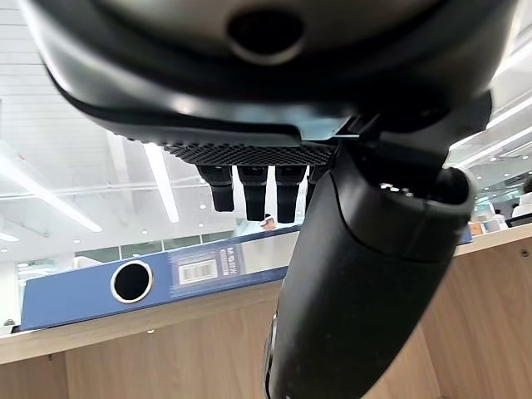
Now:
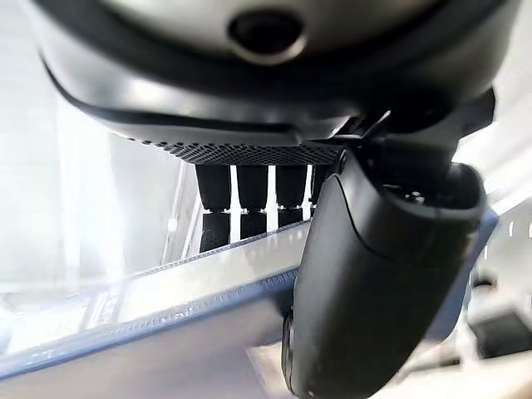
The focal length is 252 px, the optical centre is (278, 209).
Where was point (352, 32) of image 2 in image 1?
on the gripper
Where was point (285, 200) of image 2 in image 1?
moved
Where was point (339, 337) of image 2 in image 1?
on the gripper
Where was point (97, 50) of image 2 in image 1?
on the gripper
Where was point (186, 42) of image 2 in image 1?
on the gripper
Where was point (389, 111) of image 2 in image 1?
on the gripper
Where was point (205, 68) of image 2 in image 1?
on the gripper
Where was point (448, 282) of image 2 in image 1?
on the gripper
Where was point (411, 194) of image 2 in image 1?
on the gripper
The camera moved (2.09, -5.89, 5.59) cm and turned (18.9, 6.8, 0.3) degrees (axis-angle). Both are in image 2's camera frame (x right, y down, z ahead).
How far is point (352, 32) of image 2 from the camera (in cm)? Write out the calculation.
In image 1: it moves with the camera, so can't triangulate
Depth by eye: about 4.3 cm
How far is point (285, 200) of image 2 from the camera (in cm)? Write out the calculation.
In image 1: it moved, so can't triangulate
Depth by eye: about 14.3 cm
